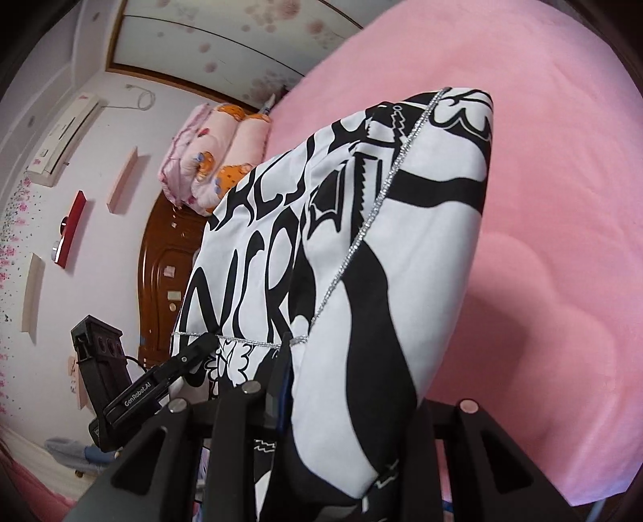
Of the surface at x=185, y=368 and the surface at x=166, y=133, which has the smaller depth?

the surface at x=185, y=368

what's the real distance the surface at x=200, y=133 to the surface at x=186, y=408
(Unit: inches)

59.9 inches

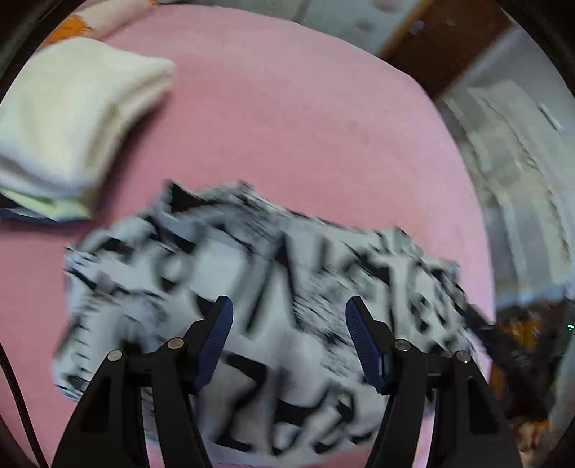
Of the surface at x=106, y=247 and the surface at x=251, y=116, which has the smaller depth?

the surface at x=106, y=247

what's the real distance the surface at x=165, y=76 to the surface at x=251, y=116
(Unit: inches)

6.6 inches

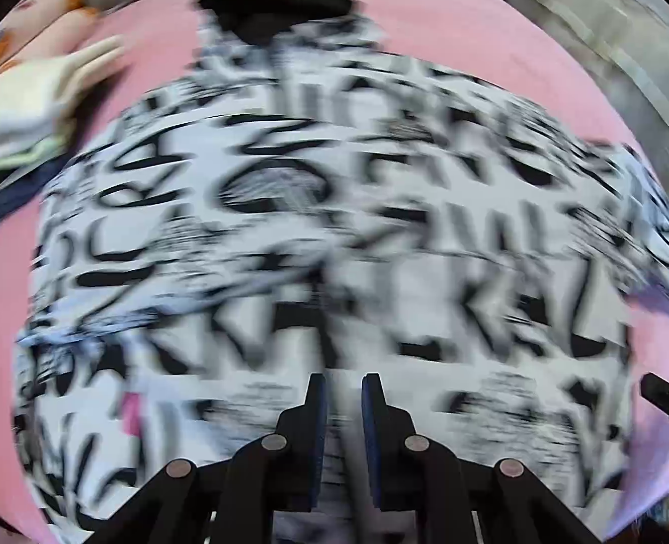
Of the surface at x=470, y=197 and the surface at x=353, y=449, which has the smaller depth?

the surface at x=353, y=449

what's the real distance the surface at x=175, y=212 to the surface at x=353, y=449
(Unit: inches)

9.3 inches

